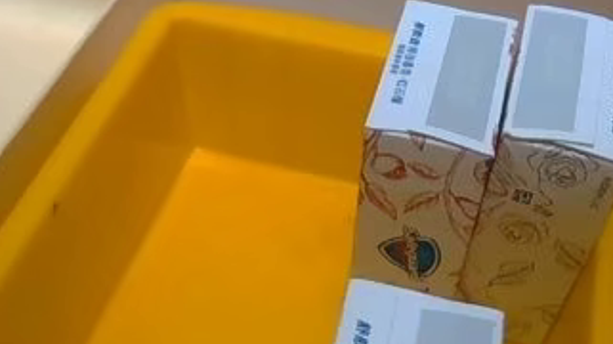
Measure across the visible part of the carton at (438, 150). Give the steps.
Real span ≈ 3.4 cm
Endpoints: (366, 135), (491, 161)
Apparent span = √((491 − 366)² + (161 − 135)²) = 128 px
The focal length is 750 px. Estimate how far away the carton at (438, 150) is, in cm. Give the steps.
Depth = focal length × real span / apparent span = 750 × 3.4 / 128 = 19.9 cm
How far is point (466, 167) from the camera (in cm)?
20.0
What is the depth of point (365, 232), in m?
0.234
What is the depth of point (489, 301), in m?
0.256
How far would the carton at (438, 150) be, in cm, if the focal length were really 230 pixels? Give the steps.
Depth = focal length × real span / apparent span = 230 × 3.4 / 128 = 6.1 cm
